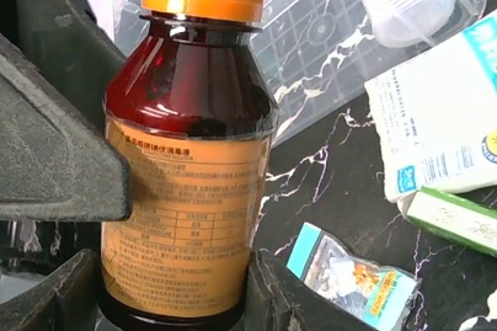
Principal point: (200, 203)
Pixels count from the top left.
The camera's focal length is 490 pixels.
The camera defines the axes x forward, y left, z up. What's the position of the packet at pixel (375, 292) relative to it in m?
[0.279, -0.102, -0.051]
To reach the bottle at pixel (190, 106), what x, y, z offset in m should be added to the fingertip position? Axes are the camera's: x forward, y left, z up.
[-0.044, -0.006, 0.038]
